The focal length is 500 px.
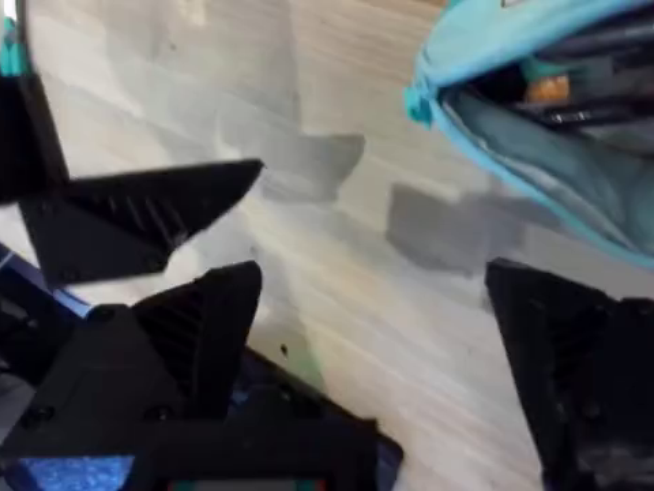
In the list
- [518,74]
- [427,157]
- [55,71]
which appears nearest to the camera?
[518,74]

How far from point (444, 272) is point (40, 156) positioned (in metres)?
0.222

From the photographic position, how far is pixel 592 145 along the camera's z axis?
0.205 meters

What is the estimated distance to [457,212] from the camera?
0.292m

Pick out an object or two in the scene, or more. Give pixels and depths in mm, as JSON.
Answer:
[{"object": "tabletop", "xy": [338, 259], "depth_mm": 352}]

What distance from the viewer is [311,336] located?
15.25 inches

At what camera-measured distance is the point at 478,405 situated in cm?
32.2

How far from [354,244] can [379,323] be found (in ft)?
0.192

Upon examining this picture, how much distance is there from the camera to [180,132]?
0.401 m

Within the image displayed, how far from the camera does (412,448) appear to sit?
1.192 feet

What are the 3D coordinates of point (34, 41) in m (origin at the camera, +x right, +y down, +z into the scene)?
(-0.261, -0.183, 0.469)

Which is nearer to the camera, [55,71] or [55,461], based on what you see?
[55,461]

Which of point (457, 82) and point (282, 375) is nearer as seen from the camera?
point (457, 82)

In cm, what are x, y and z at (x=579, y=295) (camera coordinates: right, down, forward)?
(7.6, 1.5, 14.4)

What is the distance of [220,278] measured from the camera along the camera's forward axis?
0.172 m

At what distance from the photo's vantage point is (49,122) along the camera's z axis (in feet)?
0.804

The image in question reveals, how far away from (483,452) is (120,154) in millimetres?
377

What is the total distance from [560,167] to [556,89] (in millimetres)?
53
